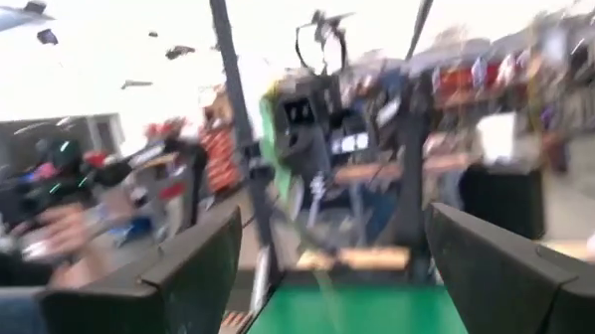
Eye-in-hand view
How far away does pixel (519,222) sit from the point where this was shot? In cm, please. Roughly 233.5cm.
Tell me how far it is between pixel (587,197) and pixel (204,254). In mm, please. Roughly 3972mm.
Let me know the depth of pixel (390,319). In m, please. Pixel (390,319) sits about 0.643m away.
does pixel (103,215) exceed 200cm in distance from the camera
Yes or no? yes
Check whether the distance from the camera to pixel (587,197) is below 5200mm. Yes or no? yes
